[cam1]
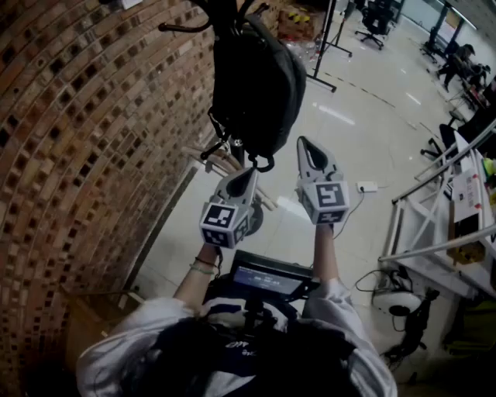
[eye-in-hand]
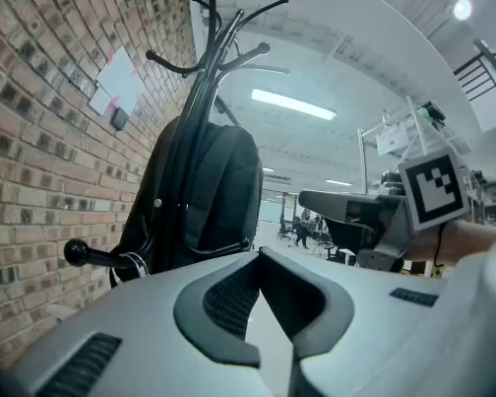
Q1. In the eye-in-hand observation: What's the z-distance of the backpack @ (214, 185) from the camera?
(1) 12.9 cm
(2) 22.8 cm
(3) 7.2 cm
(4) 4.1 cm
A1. (2) 22.8 cm

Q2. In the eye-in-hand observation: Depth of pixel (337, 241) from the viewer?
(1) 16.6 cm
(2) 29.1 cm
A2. (1) 16.6 cm

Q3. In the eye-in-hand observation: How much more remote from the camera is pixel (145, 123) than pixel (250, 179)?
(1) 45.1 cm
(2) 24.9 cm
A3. (1) 45.1 cm

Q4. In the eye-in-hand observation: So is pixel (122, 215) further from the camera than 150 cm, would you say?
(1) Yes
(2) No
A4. (2) No

